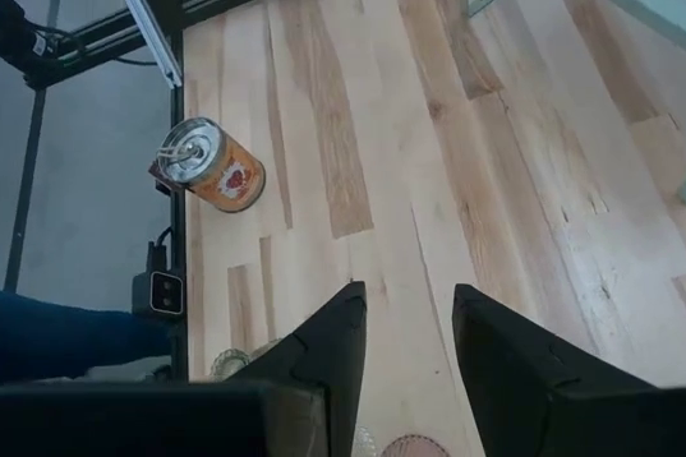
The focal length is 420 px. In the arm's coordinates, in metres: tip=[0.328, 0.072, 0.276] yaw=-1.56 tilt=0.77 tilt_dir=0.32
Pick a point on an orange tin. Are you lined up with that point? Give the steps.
Orange tin: at (207, 164)
Going straight down, the gripper lands at: (475, 363)
Gap right in the image ≈ -0.244 m
Gap up in the image ≈ 0.191 m
Image right, in the arm's axes = (cos(yaw), sin(yaw)) = (cos(-1.56), sin(-1.56)) = (0.011, -1.000)
Image up, in the arm's axes = (-sin(yaw), cos(yaw)) = (1.000, 0.011)
Move = gap right · image right + gap up · image up = -0.244 · (0.011, -1.000) + 0.191 · (1.000, 0.011) = (0.188, 0.246) m
New position = tip + move = (0.328, 0.072) + (0.188, 0.246) = (0.516, 0.318) m
Length of the move = √(0.188² + 0.246²) = 0.310 m
Lined up (within 0.02 m)? 0.310 ≥ 0.02, so no
